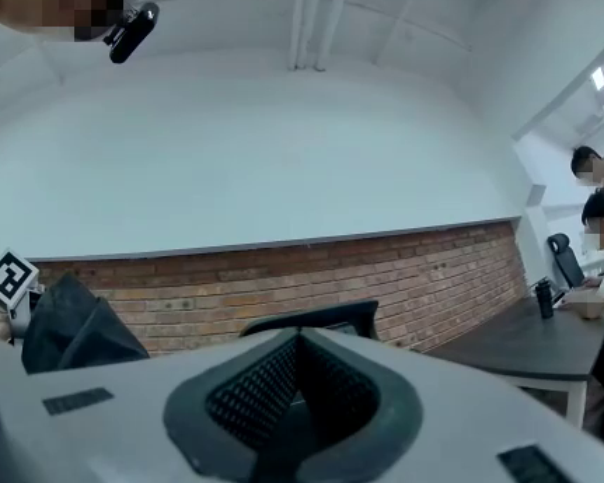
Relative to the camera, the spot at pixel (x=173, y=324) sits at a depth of 84.7 cm.
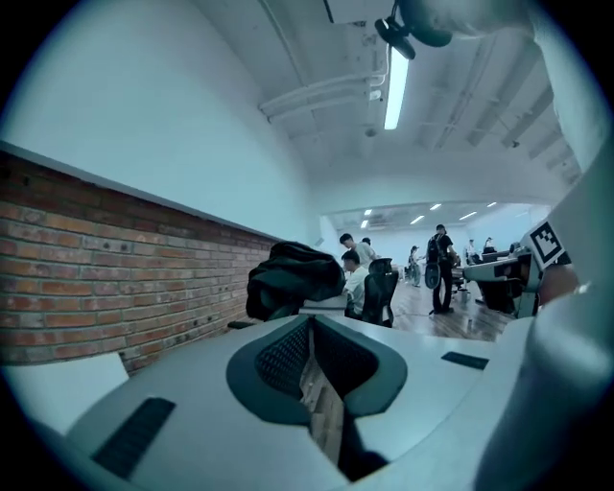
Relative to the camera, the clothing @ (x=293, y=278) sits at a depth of 44.6 cm.
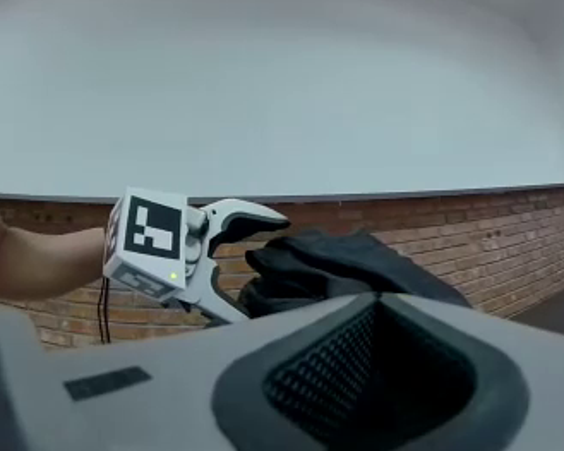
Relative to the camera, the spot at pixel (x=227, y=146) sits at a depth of 97.0 cm.
